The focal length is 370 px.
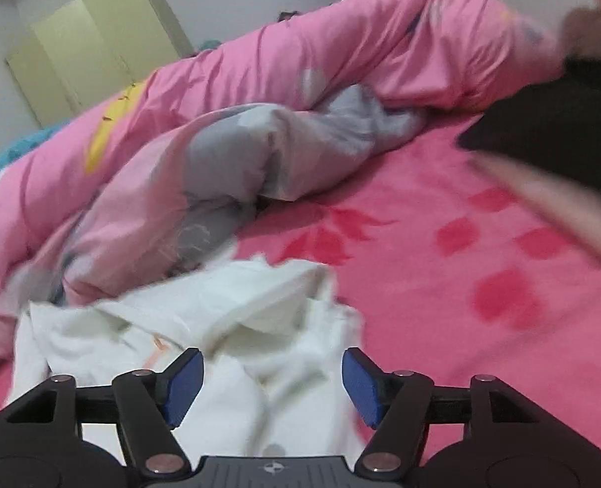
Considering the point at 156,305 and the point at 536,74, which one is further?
the point at 536,74

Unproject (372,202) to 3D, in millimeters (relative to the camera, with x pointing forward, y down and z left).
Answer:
(390, -44, -77)

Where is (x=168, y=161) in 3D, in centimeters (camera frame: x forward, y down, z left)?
(40.6, -9.8, 15.1)

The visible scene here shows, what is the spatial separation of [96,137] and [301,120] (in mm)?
284

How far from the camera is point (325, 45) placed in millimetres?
470

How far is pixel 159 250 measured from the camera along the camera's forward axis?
18.09 inches

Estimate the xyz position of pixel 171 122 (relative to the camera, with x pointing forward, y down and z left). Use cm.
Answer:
(46.2, -16.7, 17.0)

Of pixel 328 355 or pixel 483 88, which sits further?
pixel 483 88

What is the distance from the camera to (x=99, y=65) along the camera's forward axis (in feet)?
5.750

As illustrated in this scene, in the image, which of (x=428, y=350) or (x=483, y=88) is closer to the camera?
(x=428, y=350)

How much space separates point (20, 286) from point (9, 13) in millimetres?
2793

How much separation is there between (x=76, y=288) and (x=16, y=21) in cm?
286.3

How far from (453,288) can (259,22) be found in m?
2.379

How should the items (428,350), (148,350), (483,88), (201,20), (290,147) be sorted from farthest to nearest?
(201,20) → (483,88) → (290,147) → (148,350) → (428,350)

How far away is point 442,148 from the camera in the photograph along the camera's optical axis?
1.421 ft

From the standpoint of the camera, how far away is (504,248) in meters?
0.261

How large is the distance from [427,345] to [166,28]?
2.194 m

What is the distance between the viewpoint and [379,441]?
63 mm

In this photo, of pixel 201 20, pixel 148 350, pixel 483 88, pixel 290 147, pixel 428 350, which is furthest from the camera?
pixel 201 20

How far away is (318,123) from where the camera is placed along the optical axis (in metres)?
0.412

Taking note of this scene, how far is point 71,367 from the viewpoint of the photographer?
320mm

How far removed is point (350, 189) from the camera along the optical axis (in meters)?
0.432

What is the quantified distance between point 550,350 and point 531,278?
0.065 metres
